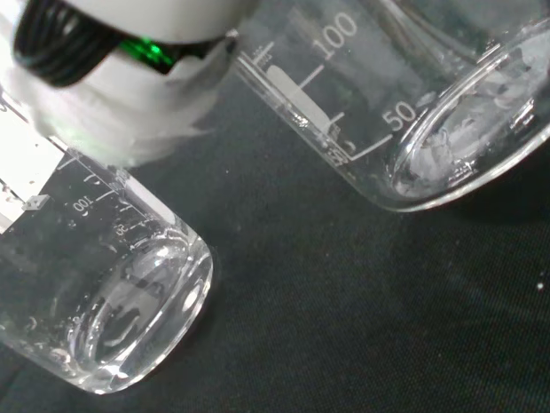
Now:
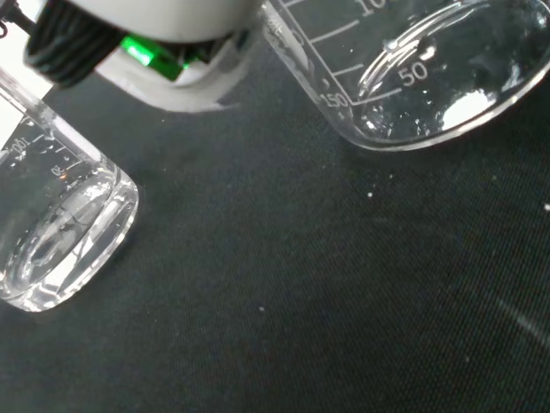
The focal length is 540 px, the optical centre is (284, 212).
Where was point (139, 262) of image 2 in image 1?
[225, 342]
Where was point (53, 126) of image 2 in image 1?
[127, 188]
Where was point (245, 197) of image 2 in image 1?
[351, 269]
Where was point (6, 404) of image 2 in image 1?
out of view
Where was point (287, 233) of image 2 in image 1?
[423, 322]
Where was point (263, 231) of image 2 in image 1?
[388, 316]
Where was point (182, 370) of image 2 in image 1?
out of view
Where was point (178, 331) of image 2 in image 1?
out of view
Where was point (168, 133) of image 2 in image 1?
[236, 185]
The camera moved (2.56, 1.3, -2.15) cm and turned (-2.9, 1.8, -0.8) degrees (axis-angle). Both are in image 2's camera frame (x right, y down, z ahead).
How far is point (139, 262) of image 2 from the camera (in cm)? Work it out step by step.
In image 1: (225, 342)
Lens distortion: small
Without the rotation = (225, 342) rotated by (2.9, -1.8, 0.8) degrees = (207, 313)
Shift in x = 207 - 139 = 68 px
Pixels from centre = 207 - 284 = -77 px
Depth = (focal length × move right - pixels from centre × move ahead) / shift = (540 × 2.56 - (-77) × (-2.15)) / 68 = (1382.4 - 165.55) / 68 = 1216.85 / 68 = 17.9 cm
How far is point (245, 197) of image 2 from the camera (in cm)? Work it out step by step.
In image 1: (351, 269)
Lens distortion: small
Without the rotation = (351, 269) rotated by (2.9, -1.8, 0.8) degrees = (333, 242)
Shift in x = 333 - 245 = 88 px
Pixels from centre = 333 - 284 = 49 px
Depth = (focal length × move right - pixels from centre × move ahead) / shift = (540 × 2.56 - 49 × (-2.15)) / 88 = (1382.4 - (-105.35)) / 88 = 1487.75 / 88 = 16.9 cm
